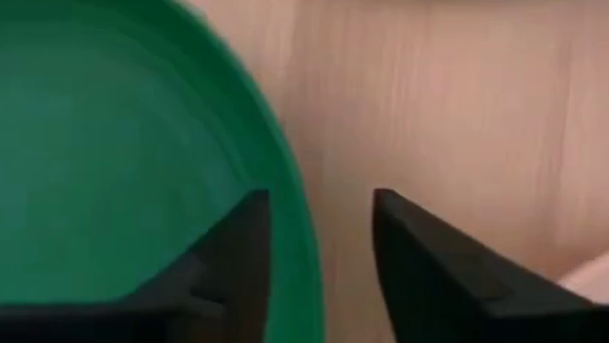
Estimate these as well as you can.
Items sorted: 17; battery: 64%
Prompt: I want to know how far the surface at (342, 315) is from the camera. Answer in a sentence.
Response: I'd estimate 15.7 centimeters.

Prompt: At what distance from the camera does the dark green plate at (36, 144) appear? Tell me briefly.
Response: Roughly 16.0 centimeters from the viewpoint.

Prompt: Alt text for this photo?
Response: Blurry gripper view over a plate

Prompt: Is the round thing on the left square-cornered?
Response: No, its visible edge is curved.

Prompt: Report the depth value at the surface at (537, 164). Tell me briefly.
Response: Somewhere near 14.8 centimeters.

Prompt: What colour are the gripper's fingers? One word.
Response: Black

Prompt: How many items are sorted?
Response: 17 items

